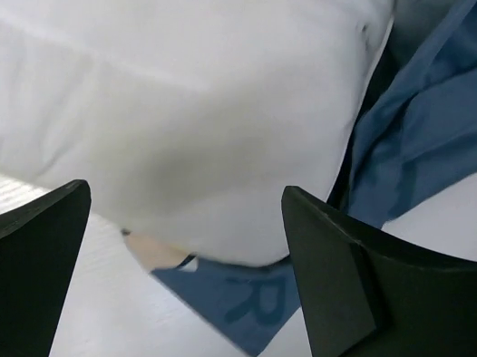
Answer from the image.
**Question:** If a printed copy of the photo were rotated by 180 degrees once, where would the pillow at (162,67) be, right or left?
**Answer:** right

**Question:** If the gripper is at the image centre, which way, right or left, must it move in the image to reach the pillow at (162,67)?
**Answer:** left

